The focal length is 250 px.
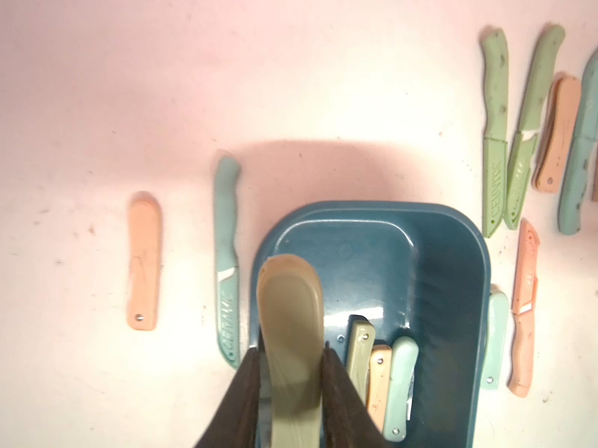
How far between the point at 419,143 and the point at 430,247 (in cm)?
8.6

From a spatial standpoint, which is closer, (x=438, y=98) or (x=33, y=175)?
(x=33, y=175)

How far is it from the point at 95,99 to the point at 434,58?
10.78 inches

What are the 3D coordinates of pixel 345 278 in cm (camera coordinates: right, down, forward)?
(4.0, 4.5, 22.4)

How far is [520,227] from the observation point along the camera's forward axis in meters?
0.251

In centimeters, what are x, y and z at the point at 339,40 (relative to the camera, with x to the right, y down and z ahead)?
(3.3, -13.9, 20.3)

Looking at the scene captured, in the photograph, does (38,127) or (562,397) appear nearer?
(38,127)

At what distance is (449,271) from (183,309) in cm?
22.3

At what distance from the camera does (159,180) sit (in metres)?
0.192

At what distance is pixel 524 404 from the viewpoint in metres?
0.280

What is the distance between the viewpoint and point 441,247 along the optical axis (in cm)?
21.6

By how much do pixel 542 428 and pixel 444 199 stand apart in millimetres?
272

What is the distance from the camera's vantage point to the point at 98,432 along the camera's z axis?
0.681 ft

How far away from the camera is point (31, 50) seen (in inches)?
6.57

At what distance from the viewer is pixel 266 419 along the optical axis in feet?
0.313

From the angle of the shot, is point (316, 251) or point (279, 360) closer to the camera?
point (279, 360)

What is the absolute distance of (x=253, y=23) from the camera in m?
0.190

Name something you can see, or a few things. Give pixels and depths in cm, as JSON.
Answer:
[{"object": "khaki plastic folding fruit knife", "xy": [289, 310], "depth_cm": 8.8}, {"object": "dark teal plastic storage box", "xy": [375, 263], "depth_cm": 22.7}]
